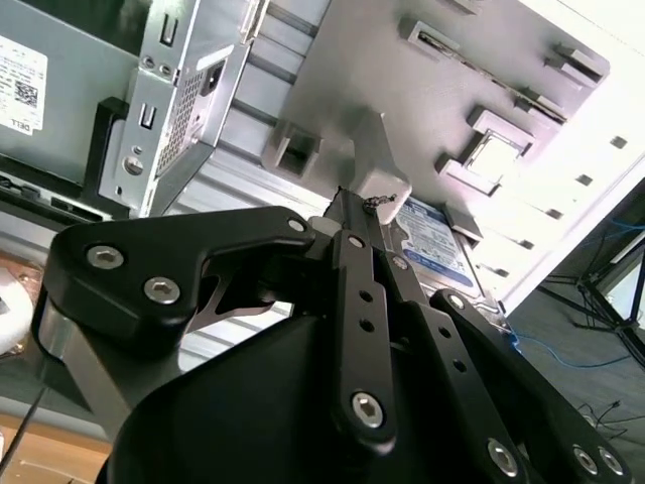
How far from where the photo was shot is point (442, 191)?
0.364 m

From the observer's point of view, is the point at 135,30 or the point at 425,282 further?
the point at 425,282

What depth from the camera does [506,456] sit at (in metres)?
0.066

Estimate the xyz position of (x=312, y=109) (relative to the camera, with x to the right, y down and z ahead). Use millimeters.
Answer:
(-7, -109, 334)

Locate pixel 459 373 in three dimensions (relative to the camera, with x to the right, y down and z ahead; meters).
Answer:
(0.028, 0.027, 0.081)

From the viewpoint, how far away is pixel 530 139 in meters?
0.327

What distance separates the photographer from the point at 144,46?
0.524 ft

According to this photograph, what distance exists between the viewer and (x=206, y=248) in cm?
8.9

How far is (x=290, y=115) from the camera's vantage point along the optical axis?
337 mm

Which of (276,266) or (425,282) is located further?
(425,282)

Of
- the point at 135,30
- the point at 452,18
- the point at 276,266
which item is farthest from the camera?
the point at 452,18

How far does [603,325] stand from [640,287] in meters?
0.311

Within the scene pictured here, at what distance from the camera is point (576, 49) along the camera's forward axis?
11.04 inches

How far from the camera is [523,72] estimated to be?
0.310m

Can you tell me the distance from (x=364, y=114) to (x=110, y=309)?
0.984ft

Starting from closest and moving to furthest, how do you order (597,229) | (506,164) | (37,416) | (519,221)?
(506,164) < (519,221) < (37,416) < (597,229)

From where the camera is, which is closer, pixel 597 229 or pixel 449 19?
pixel 449 19

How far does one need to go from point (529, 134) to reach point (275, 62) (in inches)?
8.51

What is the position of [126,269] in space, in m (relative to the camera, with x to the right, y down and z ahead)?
(-0.036, 0.006, 0.074)

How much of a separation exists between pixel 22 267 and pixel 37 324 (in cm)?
43.9

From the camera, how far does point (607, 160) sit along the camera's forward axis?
13.85 inches

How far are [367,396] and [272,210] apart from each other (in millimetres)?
65

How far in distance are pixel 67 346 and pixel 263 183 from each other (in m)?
0.310
